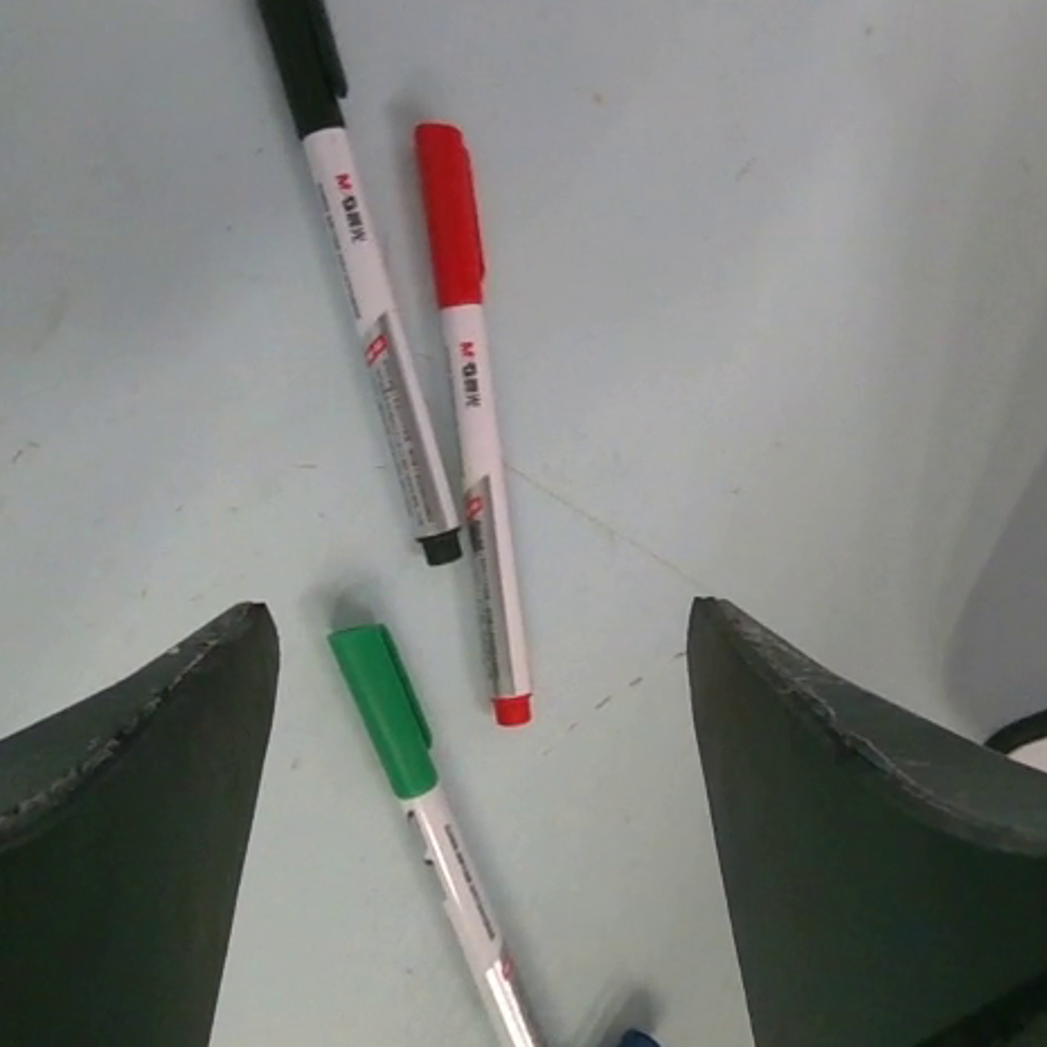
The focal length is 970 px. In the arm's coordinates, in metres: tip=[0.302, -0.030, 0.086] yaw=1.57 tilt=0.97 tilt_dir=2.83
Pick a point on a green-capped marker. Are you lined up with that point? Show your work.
Green-capped marker: pixel (365, 647)
Where the gripper would land if it went straight down: (340, 603)
Gap right in the picture ≈ 0.003 m
Gap up in the picture ≈ -0.009 m
Picture right, in the arm's axes = (cos(yaw), sin(yaw)) = (cos(1.57), sin(1.57)) = (0.001, 1.000)
Picture up, in the arm's axes = (-sin(yaw), cos(yaw)) = (-1.000, 0.001)
Move = gap right × picture right + gap up × picture up = 0.003 × (0.001, 1.000) + (-0.009) × (-1.000, 0.001) = (0.009, 0.003) m
Goal = tip + move = (0.302, -0.030) + (0.009, 0.003) = (0.311, -0.027) m
Distance to move = √(0.009² + 0.003²) = 0.009 m
Lined up (within 0.02 m)? 0.009 < 0.02, so yes
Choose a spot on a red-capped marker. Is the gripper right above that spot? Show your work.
Red-capped marker: pixel (437, 140)
Where the gripper would land if it went straight down: (340, 603)
Gap right in the picture ≈ 0.019 m
Gap up in the picture ≈ 0.106 m
Picture right, in the arm's axes = (cos(yaw), sin(yaw)) = (cos(1.57), sin(1.57)) = (0.001, 1.000)
Picture up, in the arm's axes = (-sin(yaw), cos(yaw)) = (-1.000, 0.001)
Move = gap right × picture right + gap up × picture up = 0.019 × (0.001, 1.000) + 0.106 × (-1.000, 0.001) = (-0.106, 0.019) m
Goal = tip + move = (0.302, -0.030) + (-0.106, 0.019) = (0.196, -0.011) m
Distance to move = √((-0.106)² + 0.019²) = 0.108 m
Lined up (within 0.02 m)? 0.108 ≥ 0.02, so no
